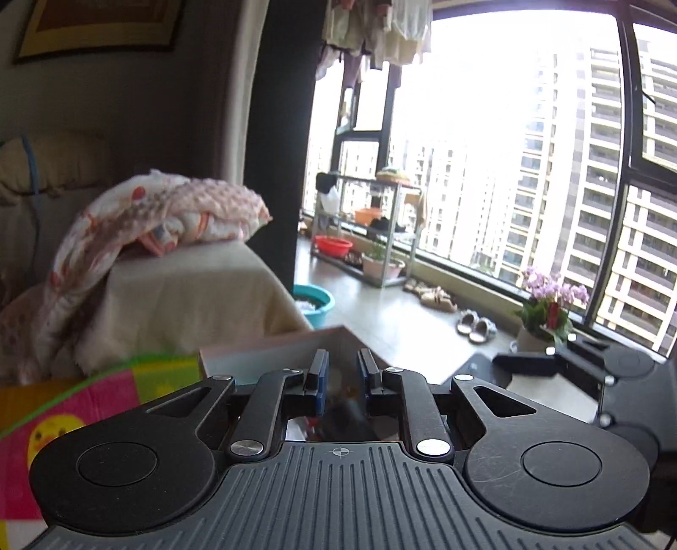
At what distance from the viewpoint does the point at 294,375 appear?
101mm

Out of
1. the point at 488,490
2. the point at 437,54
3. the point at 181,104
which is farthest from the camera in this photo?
the point at 437,54

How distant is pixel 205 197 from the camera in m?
0.429

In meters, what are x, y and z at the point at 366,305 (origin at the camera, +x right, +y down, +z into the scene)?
(0.174, 0.168, 1.998)

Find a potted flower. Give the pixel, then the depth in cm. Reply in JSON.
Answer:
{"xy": [549, 305], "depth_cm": 136.3}

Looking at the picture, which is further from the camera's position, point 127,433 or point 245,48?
point 245,48

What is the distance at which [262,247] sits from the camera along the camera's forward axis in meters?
1.026

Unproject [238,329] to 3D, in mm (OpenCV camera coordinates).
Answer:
(-154, 78, 465)

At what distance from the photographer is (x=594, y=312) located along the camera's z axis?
56.06 inches

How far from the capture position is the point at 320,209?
2812 mm

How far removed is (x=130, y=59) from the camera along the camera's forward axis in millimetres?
741

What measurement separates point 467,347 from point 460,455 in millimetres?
1707

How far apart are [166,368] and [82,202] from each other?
0.709 meters

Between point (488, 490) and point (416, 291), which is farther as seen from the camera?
point (416, 291)

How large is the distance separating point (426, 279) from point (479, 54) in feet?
5.958

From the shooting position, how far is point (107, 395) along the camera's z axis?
29.1 centimetres

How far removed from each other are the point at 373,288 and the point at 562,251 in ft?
4.444

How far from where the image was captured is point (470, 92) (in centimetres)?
191.2
